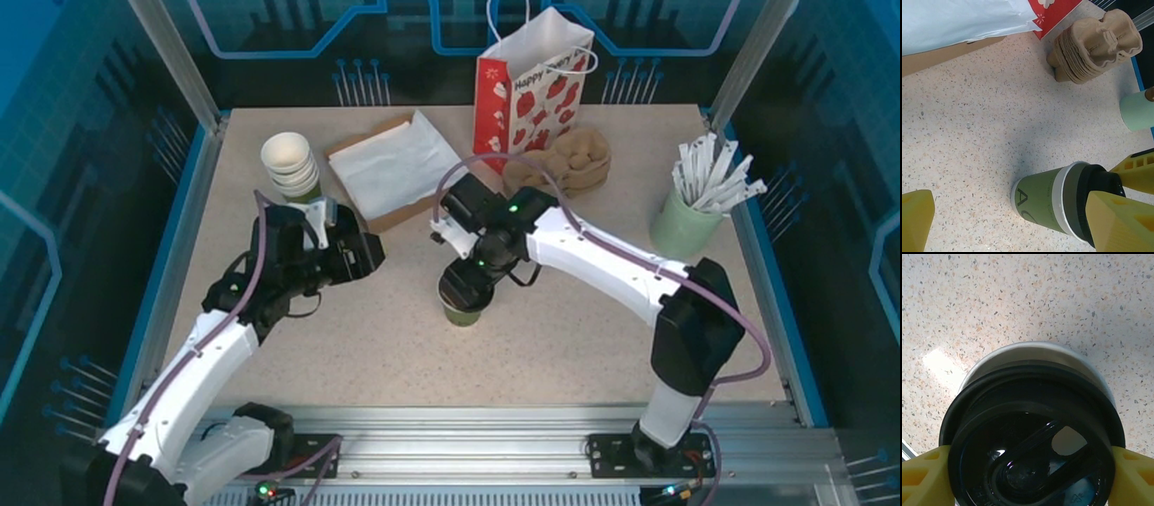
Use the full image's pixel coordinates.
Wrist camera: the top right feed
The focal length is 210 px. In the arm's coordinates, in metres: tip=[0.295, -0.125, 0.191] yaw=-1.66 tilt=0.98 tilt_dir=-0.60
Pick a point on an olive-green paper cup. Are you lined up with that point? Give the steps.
Olive-green paper cup: at (1049, 202)
Where the gripper would land if lowered straight down: (918, 198)
Gap right in the picture ≈ 0.118 m
Gap up in the picture ≈ -0.004 m
Picture right, in the arm's axes = (cos(yaw), sin(yaw)) = (cos(-1.66), sin(-1.66)) = (-0.089, -0.996)
Picture up, in the arm's axes = (-sin(yaw), cos(yaw)) = (0.996, -0.089)
Move = gap right × picture right + gap up × picture up = 0.118 × (-0.089, -0.996) + (-0.004) × (0.996, -0.089) = (-0.014, -0.117) m
Target = tip + move = (0.295, -0.125) + (-0.014, -0.117) = (0.281, -0.242) m
Distance to move = √((-0.014)² + (-0.117)²) = 0.118 m
Lined up (within 0.02 m)? 0.118 ≥ 0.02, so no
